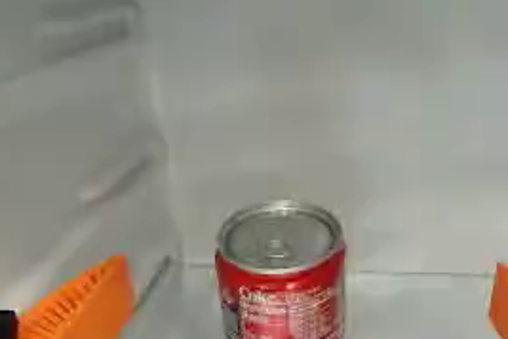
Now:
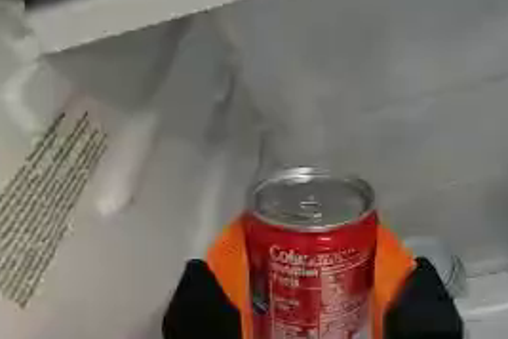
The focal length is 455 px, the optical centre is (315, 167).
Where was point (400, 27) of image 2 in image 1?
[388, 172]
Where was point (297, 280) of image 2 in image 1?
moved
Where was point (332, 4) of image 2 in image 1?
[304, 117]
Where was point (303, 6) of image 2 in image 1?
[265, 109]
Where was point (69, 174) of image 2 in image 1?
out of view
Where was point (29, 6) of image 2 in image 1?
out of view
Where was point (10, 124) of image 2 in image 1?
out of view
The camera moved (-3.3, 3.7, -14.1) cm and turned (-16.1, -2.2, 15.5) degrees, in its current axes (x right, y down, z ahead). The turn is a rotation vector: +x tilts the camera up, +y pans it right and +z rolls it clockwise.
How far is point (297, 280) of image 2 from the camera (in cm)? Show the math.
In image 1: it moved, so can't triangulate
Estimated depth ~ 17.3 cm
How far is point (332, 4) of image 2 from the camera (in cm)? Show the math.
In image 1: (304, 117)
Lens distortion: small
With the camera's turn undone = (304, 117) rotated by (16.1, 2.2, -15.5) degrees = (289, -16)
Disparity in x = 289 - 332 = -43 px
Pixels from centre = 289 - 315 = -26 px
Depth = (focal length * move right - pixels from centre * move ahead) / disparity = (455 * (-3.3) - (-26) * (-14.1)) / (-43) = (-1501.5 - 366.6) / (-43) = -1868.1 / (-43) = 43.4 cm
